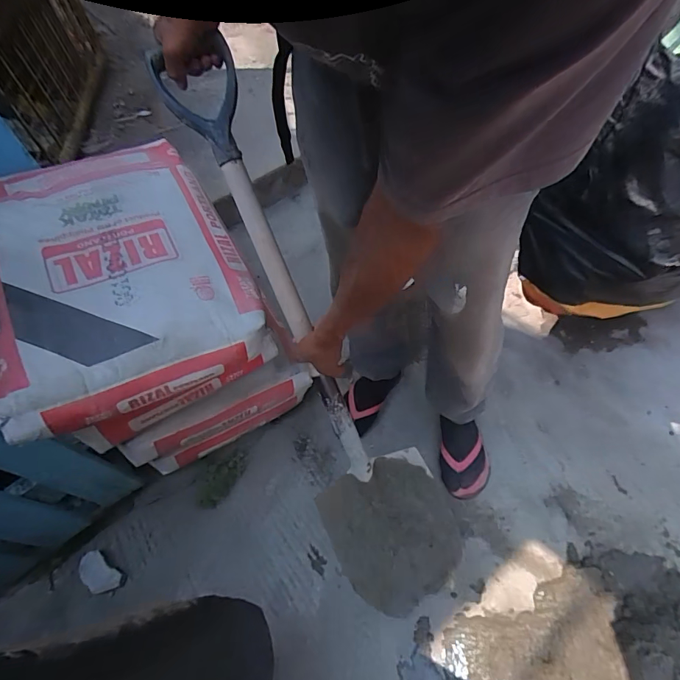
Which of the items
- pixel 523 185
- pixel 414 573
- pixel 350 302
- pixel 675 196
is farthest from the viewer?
pixel 414 573

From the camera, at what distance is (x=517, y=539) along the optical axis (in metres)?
0.91

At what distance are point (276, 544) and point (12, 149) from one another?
3.329 ft

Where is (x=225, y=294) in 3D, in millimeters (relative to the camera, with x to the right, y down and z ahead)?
(-201, -79, 735)

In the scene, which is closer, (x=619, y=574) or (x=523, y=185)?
(x=523, y=185)

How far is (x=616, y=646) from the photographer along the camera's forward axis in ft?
2.51

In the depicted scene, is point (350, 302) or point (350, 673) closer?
point (350, 302)

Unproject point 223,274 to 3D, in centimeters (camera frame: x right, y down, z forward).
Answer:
(-21.0, -11.8, 75.3)

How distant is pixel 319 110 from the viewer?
0.55 meters

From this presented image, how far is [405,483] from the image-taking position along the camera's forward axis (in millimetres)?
814

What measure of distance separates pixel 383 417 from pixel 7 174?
39.51 inches

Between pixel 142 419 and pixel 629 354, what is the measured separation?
119.9 centimetres

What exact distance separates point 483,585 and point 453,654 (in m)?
0.14

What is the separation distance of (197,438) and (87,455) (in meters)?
0.21

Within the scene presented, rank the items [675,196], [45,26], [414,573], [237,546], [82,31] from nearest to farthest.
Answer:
1. [675,196]
2. [414,573]
3. [237,546]
4. [45,26]
5. [82,31]

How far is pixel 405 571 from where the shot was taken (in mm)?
784

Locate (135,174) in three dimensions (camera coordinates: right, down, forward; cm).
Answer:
(-42.2, -34.0, 86.3)

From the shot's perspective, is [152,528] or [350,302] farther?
[152,528]

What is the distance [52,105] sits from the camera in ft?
4.84

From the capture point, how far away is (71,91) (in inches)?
63.23

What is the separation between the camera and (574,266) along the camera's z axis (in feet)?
2.48

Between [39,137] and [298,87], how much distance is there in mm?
1257

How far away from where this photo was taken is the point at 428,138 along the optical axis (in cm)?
25.8
